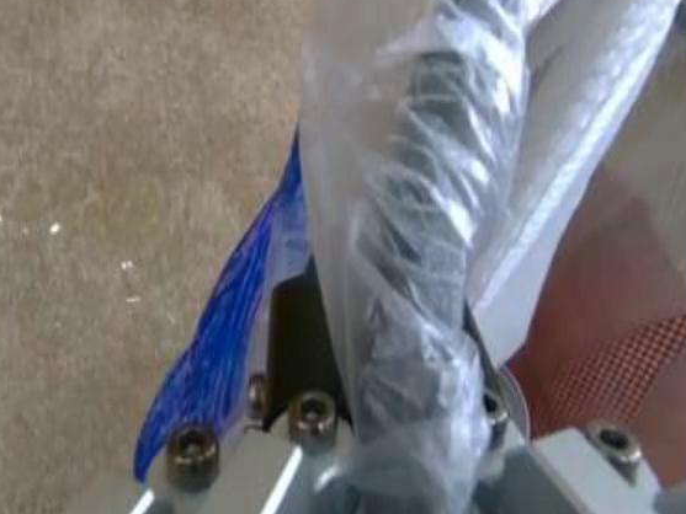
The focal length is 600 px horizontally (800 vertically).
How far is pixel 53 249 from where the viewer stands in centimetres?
42.3

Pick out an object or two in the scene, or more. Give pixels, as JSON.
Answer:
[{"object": "crinkled clear bag", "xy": [427, 145]}]

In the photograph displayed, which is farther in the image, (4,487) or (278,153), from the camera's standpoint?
(278,153)

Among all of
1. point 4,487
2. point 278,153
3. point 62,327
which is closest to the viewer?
point 4,487

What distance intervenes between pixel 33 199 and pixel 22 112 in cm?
6.4

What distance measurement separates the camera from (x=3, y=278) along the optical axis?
1.305ft

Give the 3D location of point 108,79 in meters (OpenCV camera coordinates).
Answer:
(-0.203, -0.116, 0.511)

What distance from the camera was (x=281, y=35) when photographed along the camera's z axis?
0.628 metres

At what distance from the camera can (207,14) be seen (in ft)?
1.966

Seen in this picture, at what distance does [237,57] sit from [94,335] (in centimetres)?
27.0

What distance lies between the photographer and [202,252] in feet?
1.565

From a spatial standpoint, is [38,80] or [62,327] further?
[38,80]

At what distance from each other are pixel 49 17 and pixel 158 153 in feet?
0.447

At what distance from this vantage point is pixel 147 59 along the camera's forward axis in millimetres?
539

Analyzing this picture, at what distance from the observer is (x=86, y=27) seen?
0.525 m

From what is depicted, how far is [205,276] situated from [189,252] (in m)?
0.020

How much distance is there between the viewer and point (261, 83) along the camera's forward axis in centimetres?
58.7

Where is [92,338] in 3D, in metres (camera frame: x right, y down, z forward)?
(-0.174, 0.043, 0.408)
